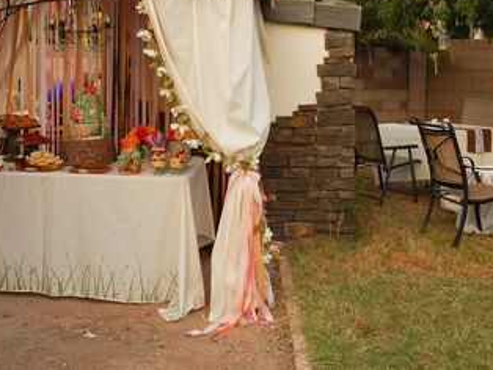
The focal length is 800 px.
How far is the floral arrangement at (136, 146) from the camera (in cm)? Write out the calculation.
Opposite edges: (141, 125), (125, 173)
Physical span ≈ 34.6 cm
Span in pixels = √((141 − 125)² + (173 − 125)²) = 51 px
Depth = focal length × physical span ÷ span in pixels = 800 × 34.6 ÷ 51 = 542.7 cm
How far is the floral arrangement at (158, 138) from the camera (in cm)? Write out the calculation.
Opposite edges: (143, 138), (173, 139)
Physical span ≈ 20.6 cm
Span in pixels = √((173 − 143)² + (139 − 138)²) = 30 px
Depth = focal length × physical span ÷ span in pixels = 800 × 20.6 ÷ 30 = 549.3 cm
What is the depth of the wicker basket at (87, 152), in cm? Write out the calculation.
Opposite edges: (62, 154), (113, 153)
Physical span ≈ 35.0 cm
Span in pixels = √((113 − 62)² + (154 − 153)²) = 51 px
Depth = focal length × physical span ÷ span in pixels = 800 × 35.0 ÷ 51 = 549.0 cm
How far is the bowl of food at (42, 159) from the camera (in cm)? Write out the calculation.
Opposite edges: (26, 160), (62, 160)
Physical span ≈ 25.5 cm
Span in pixels = 62 − 26 = 36 px
Depth = focal length × physical span ÷ span in pixels = 800 × 25.5 ÷ 36 = 566.7 cm
